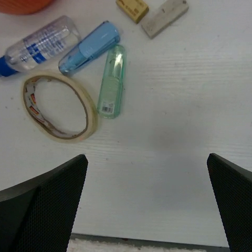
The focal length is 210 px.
fingertip proximity the green marker at (112, 81) or the tan block at (132, 8): The green marker.
fingertip plane to the blue-tipped pen at (90, 47): 14.5 centimetres.
lateral move to align with the blue-tipped pen at (90, 47): 6.7 centimetres left.
sideways move to the greyer block at (164, 18): 1.9 centimetres right.
